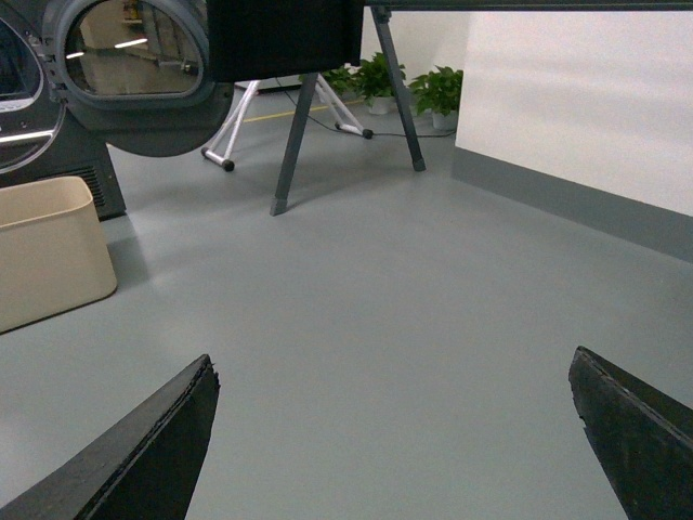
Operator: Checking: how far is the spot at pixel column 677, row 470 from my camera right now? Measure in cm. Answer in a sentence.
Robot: The camera is separated from the spot at pixel column 677, row 470 by 7 centimetres.
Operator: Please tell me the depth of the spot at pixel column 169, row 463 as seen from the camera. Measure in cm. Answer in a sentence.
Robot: Measured from the camera, the spot at pixel column 169, row 463 is 8 centimetres away.
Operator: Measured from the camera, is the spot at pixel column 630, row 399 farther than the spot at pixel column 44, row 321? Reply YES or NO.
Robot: NO
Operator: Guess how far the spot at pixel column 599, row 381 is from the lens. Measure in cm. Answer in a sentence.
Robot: Seen from the camera, the spot at pixel column 599, row 381 lies at a depth of 9 centimetres.
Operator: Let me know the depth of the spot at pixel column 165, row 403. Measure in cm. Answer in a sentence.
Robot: From the lens, the spot at pixel column 165, row 403 is about 8 centimetres away.
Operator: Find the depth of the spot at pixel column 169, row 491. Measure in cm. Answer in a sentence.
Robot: The camera sees the spot at pixel column 169, row 491 at a depth of 8 centimetres.
